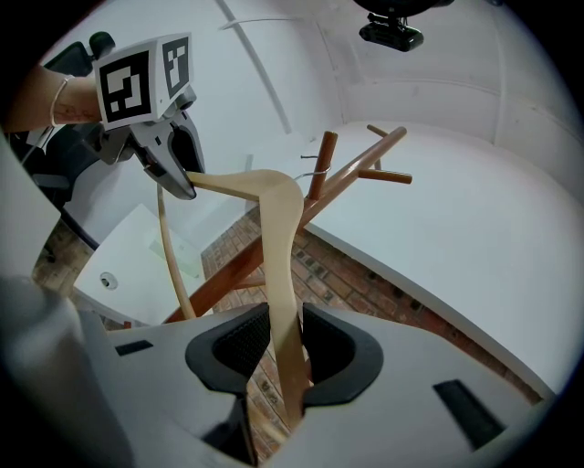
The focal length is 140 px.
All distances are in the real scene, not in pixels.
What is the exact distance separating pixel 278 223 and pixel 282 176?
2.07 inches

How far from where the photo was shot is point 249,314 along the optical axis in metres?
0.08

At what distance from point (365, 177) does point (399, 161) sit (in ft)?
2.36

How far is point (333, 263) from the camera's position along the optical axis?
568 mm

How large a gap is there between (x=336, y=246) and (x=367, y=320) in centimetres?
48.5

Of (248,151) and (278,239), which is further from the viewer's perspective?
(248,151)

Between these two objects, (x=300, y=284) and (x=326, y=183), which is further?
(x=300, y=284)

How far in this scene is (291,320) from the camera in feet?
0.31

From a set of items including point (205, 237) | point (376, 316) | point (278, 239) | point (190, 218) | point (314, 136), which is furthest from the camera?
point (314, 136)

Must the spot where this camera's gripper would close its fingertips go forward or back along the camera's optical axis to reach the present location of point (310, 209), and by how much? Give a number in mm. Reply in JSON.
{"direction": "forward", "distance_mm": 82}

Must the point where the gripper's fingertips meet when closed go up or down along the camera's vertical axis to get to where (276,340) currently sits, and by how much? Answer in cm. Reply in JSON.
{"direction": "down", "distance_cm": 3.0}

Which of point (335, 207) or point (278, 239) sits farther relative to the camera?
point (335, 207)

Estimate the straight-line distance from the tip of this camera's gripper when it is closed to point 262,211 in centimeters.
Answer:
7.8

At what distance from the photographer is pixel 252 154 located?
1.02m

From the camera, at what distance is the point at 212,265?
879 millimetres

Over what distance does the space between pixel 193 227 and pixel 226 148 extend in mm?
655

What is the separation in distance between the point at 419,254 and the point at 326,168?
16.06 inches

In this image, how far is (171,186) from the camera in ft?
0.46

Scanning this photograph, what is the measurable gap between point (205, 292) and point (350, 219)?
0.52 m

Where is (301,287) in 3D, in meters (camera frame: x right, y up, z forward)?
(0.039, -0.228, 0.556)

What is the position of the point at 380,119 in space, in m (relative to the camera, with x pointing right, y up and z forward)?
(1.011, 1.299, 1.139)

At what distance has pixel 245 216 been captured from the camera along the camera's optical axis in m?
1.13

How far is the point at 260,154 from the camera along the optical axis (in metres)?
1.06

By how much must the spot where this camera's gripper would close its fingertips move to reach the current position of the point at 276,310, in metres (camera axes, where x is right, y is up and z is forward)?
(-0.005, -0.007, -0.008)

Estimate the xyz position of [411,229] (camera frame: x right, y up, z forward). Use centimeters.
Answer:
(40.5, 1.2, 38.5)

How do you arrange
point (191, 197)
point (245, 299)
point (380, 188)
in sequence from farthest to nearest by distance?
1. point (245, 299)
2. point (380, 188)
3. point (191, 197)

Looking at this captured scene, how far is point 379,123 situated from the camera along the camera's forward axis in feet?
3.64
